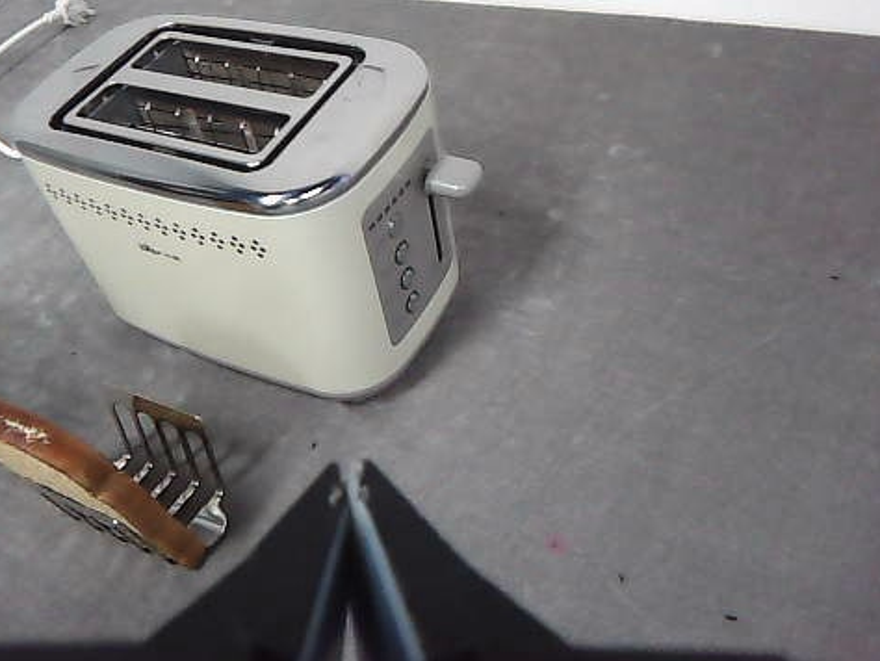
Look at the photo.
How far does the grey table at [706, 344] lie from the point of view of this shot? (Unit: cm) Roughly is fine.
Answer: Depth: 51cm.
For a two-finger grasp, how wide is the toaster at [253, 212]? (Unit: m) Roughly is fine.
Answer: Best guess: 0.27m.
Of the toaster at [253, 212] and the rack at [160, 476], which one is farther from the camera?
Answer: The rack is deeper.
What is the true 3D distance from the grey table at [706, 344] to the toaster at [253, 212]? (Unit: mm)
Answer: My estimate is 291mm.
